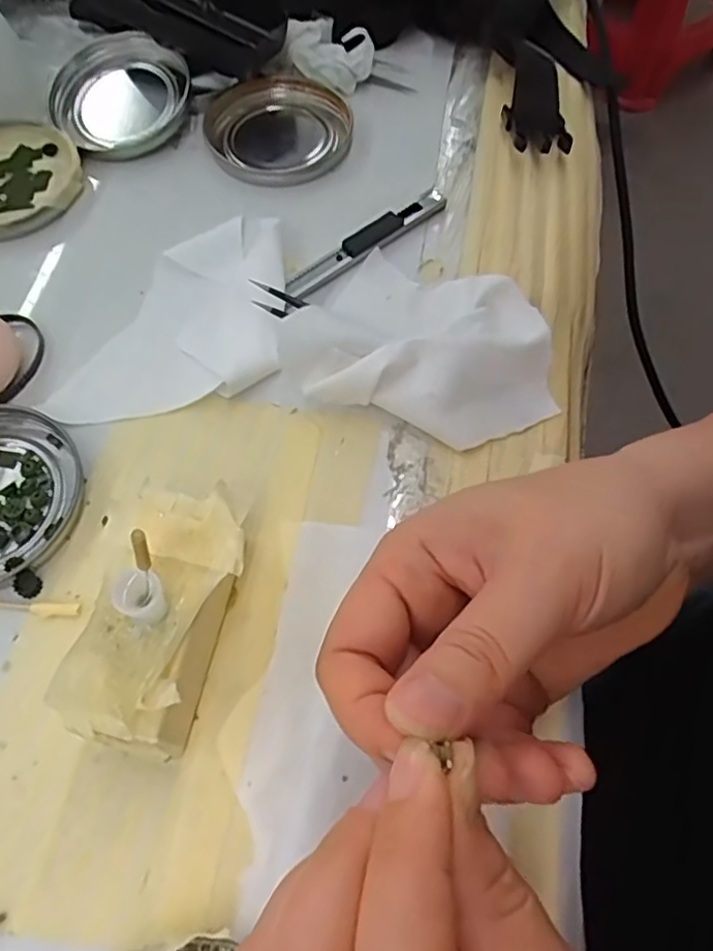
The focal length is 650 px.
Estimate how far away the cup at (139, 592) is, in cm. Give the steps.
Opposite edges: (111, 599), (166, 599)
Actual size ≈ 1.7 cm
Apparent size = 166 − 111 = 55 px
Depth = focal length × actual size / apparent size = 650 × 1.7 / 55 = 20.1 cm
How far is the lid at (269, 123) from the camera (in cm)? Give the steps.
Opposite edges: (203, 127), (353, 127)
Actual size ≈ 8.1 cm
Apparent size = 353 − 203 = 150 px
Depth = focal length × actual size / apparent size = 650 × 8.1 / 150 = 35.1 cm
